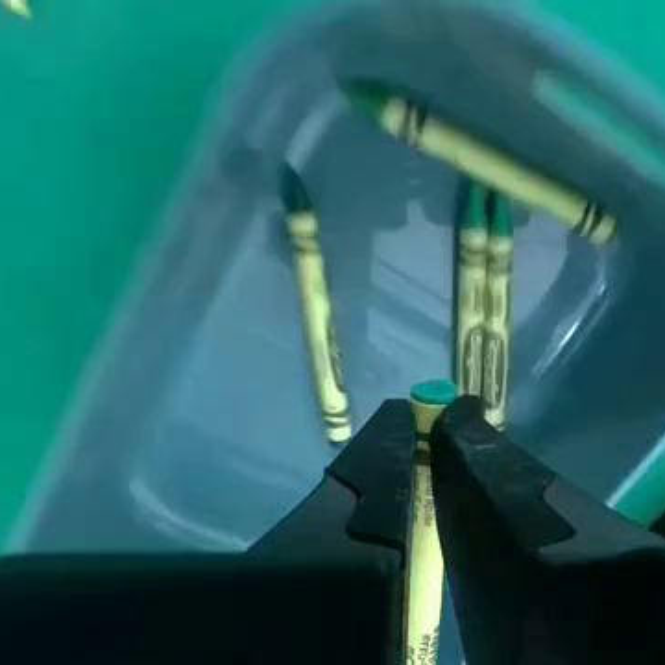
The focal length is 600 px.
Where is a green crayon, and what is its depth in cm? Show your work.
Location: (407, 120)
Endpoints: (350, 90), (614, 232)
Size in the image = √((614 - 350)² + (232 - 90)²) = 300 px
True size ≈ 8.9 cm
Depth = focal length · true size / size in the image = 600 · 8.9 / 300 = 17.8 cm
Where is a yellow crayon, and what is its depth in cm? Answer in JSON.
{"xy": [300, 213], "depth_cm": 17.2}
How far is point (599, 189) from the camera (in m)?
0.17
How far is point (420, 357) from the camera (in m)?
0.20
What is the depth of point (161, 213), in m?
0.18
